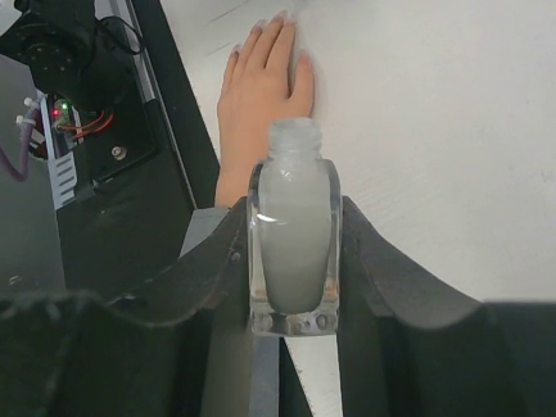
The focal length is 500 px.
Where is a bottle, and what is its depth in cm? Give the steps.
Location: (294, 199)
Opposite edges: (294, 119), (294, 335)
Size in pixels = 335 − 119 = 216 px
True size ≈ 4.9 cm
Depth = focal length × true size ÷ size in pixels = 500 × 4.9 ÷ 216 = 11.3 cm
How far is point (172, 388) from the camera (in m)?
0.06
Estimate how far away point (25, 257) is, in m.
0.46
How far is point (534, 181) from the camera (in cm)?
37.3
